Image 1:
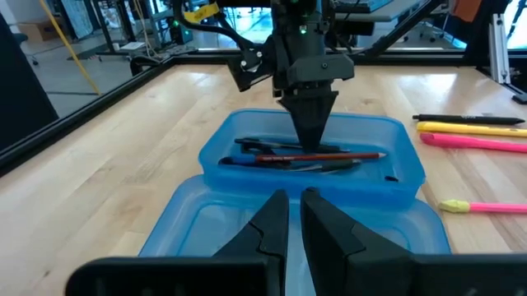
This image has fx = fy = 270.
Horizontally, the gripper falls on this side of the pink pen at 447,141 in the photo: left
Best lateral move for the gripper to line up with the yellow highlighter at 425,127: right.
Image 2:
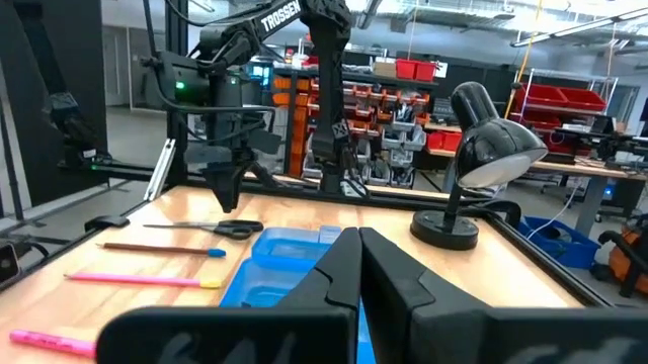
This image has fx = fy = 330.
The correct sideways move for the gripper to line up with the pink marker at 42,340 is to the left.
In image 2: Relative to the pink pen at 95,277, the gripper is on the right.
